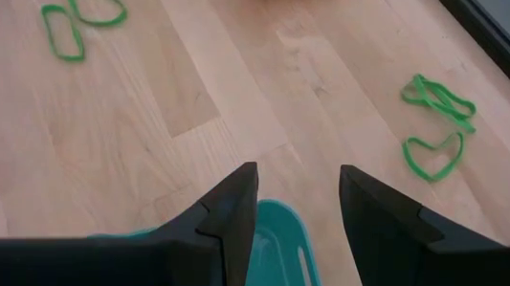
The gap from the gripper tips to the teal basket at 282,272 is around 0.159 m.
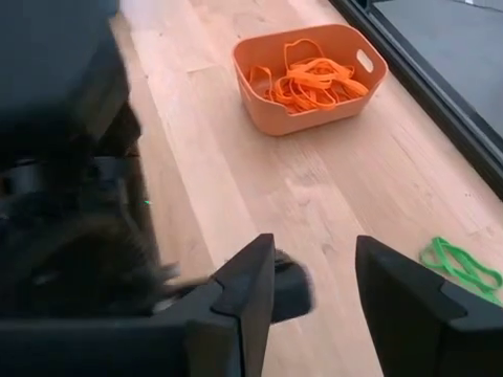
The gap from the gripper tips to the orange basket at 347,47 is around 0.350 m.
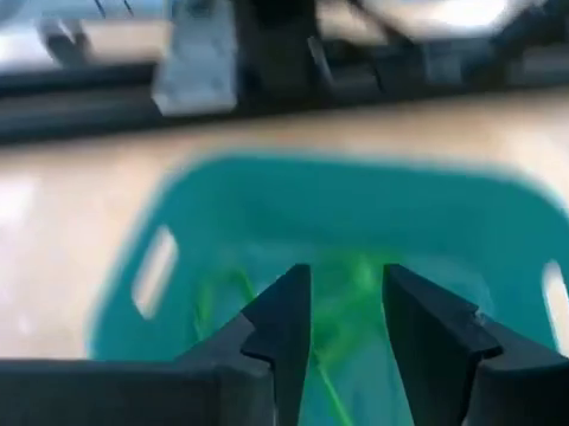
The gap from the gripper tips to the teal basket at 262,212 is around 0.083 m.
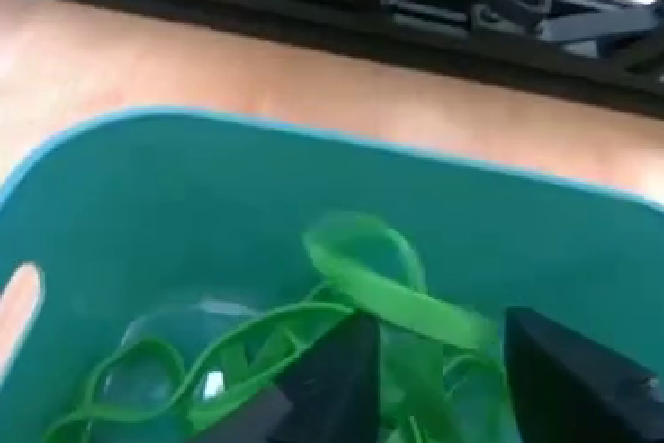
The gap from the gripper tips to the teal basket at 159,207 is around 0.075 m.
